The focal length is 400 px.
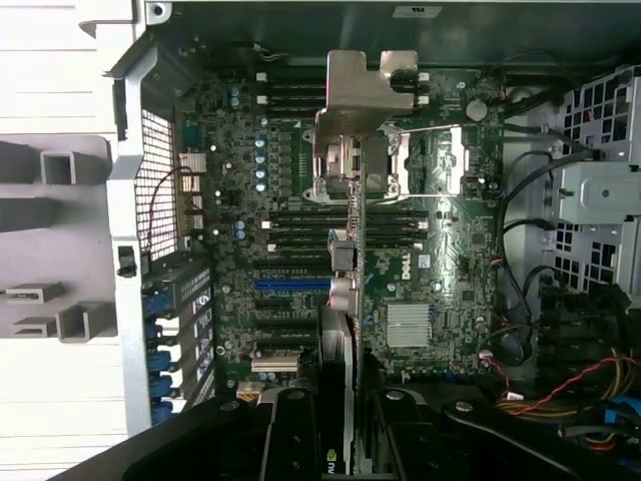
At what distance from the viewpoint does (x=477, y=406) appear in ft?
0.327

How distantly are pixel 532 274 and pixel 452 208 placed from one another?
0.321 ft

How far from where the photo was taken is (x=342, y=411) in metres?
0.126

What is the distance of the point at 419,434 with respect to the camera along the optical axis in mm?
85

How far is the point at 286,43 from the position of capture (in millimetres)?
318

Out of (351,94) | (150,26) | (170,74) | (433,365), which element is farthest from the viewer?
(433,365)

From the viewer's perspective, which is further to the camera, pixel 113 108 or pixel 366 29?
pixel 366 29

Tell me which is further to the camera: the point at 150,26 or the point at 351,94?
the point at 150,26

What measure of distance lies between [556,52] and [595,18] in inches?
3.19

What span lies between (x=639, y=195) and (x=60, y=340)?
0.516 m

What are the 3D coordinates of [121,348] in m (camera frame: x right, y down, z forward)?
(-0.124, 0.064, 0.244)

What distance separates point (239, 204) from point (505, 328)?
28.7 cm

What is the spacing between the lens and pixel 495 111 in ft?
1.226

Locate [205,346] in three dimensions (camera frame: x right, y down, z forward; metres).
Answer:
(-0.107, 0.095, 0.369)

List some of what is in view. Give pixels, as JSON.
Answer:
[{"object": "gpu", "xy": [357, 115]}]

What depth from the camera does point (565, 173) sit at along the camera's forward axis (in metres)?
0.302

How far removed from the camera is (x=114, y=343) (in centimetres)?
41.7

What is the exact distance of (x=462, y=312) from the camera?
39.8cm
